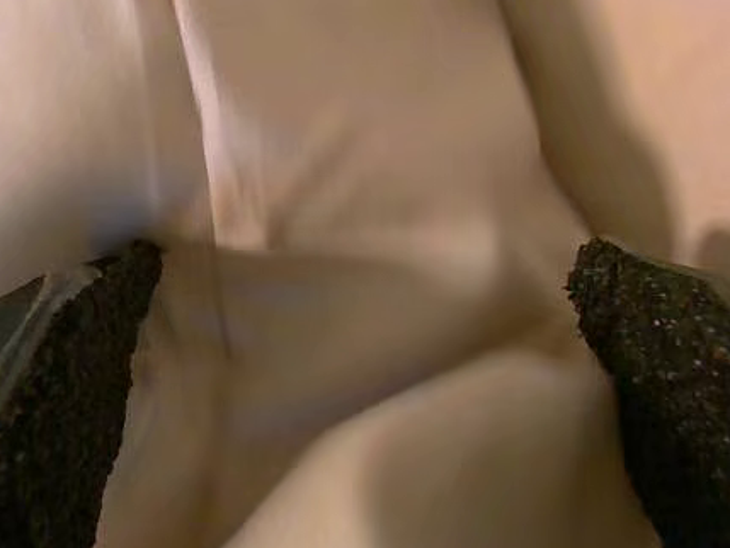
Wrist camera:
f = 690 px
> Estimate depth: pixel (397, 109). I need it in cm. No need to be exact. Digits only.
11
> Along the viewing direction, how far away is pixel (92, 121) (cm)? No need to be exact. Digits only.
9
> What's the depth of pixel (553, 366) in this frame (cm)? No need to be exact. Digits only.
10
